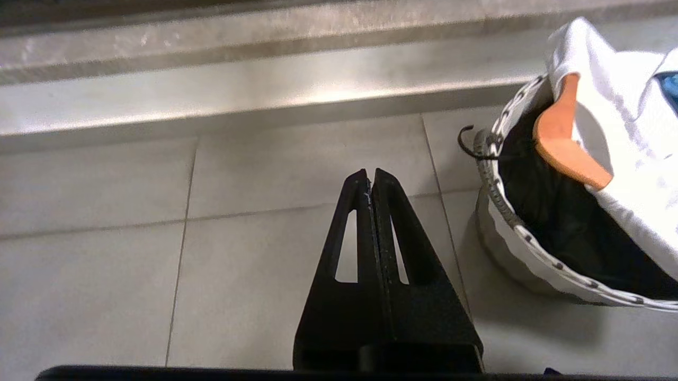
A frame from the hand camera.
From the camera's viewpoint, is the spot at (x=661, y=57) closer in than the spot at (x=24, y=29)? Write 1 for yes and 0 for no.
1

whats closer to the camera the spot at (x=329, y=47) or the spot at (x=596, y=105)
the spot at (x=596, y=105)

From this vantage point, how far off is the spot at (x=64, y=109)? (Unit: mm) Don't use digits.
eight hundred nineteen millimetres

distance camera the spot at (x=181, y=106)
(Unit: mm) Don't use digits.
eight hundred forty-six millimetres

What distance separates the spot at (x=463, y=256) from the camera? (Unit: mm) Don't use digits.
seven hundred forty-two millimetres

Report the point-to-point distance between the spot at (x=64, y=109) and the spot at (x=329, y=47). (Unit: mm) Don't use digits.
six hundred fifty-three millimetres

